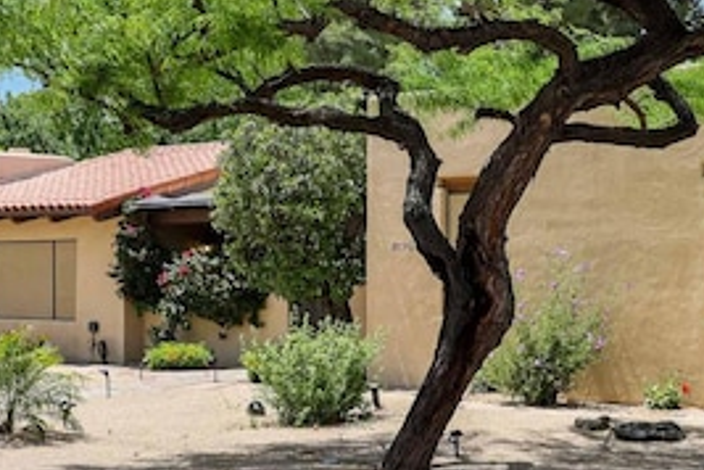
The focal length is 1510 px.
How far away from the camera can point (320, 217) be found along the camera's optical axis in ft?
74.0

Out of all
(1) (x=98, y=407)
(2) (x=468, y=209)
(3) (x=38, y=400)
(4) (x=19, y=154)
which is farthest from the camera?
(4) (x=19, y=154)

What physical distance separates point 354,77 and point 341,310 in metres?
11.1

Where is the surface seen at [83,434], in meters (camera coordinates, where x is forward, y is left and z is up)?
(15.67, 2.73, -2.04)

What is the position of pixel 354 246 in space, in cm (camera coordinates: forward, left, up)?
(2295, -5, -18)

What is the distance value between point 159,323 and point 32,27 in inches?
673

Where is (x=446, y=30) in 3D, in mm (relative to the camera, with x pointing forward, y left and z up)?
(11714, -741, 1589)

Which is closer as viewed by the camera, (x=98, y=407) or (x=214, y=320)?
(x=98, y=407)

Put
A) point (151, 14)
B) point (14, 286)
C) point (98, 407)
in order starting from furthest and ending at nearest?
point (14, 286) → point (98, 407) → point (151, 14)

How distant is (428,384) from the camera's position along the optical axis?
40.2 ft

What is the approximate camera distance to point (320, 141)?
2295 centimetres

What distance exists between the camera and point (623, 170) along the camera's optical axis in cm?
1759

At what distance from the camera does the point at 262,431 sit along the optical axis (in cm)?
1562

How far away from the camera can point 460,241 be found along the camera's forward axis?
12.4 m

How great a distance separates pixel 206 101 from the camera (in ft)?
39.6

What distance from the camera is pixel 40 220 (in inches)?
1147

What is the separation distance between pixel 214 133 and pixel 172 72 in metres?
25.5

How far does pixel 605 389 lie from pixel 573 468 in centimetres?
510

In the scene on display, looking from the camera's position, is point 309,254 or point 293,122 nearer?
point 293,122

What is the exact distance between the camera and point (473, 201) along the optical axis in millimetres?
12192

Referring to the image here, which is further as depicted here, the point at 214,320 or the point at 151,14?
the point at 214,320

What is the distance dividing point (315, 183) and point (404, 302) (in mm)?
3402

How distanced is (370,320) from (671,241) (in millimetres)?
4966
